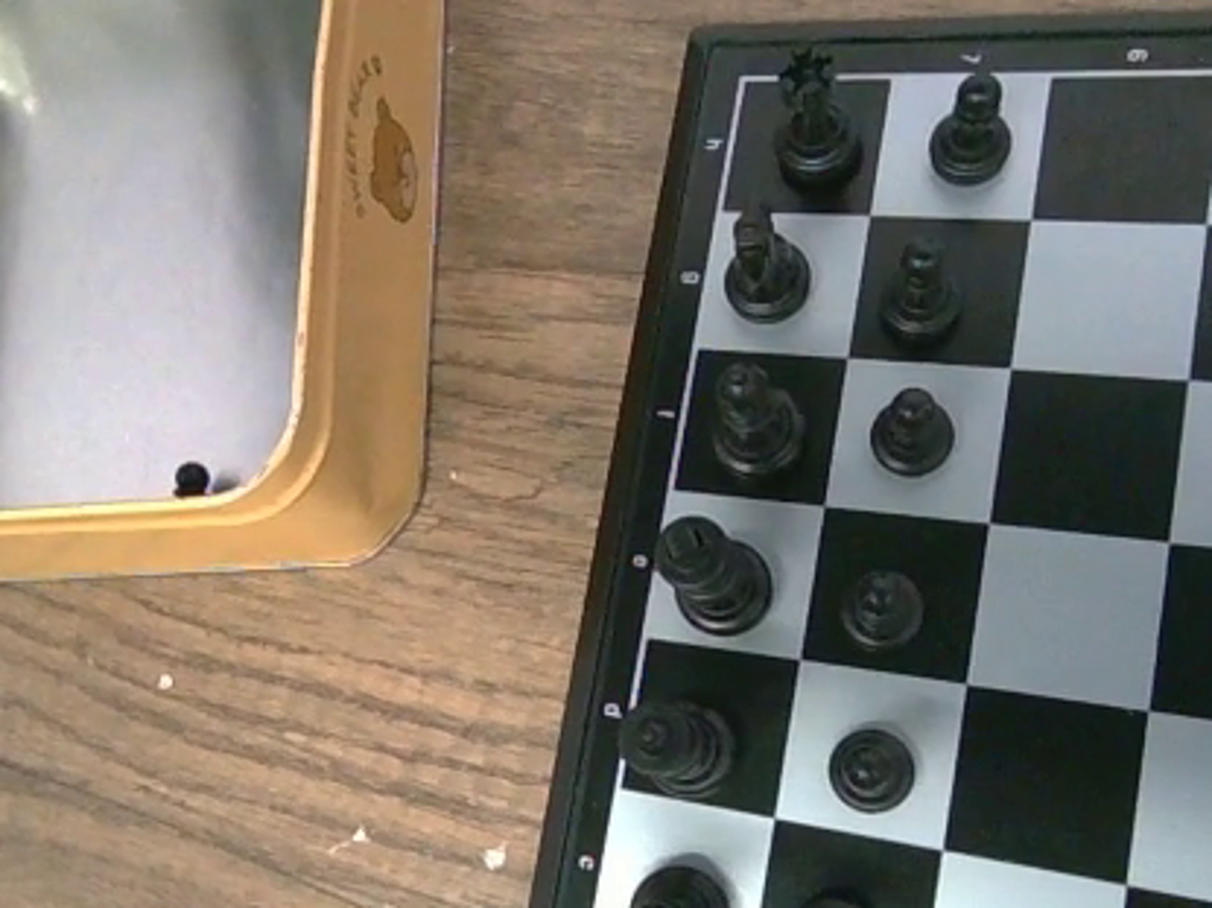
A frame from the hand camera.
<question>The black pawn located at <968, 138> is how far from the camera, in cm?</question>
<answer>22.6 cm</answer>
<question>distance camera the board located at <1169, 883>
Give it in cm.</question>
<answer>20.0 cm</answer>
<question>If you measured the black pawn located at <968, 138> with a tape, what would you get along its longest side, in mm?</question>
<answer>22 mm</answer>
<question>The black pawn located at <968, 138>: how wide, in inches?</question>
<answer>0.6 in</answer>
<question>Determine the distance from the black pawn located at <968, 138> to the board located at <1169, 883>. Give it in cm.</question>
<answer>14.7 cm</answer>
